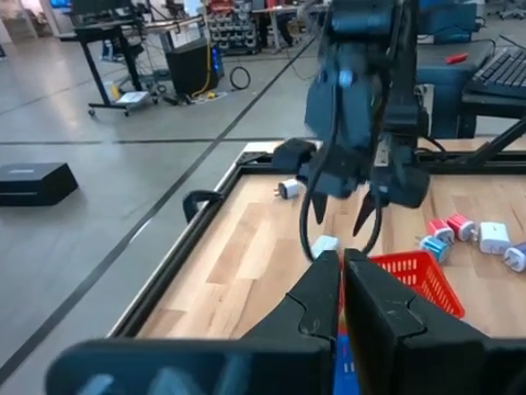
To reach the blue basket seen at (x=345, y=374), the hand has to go right.
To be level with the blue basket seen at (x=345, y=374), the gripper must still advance 20 cm.
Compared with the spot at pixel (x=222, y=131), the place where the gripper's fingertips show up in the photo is lower.
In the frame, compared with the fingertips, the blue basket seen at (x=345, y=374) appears lower.
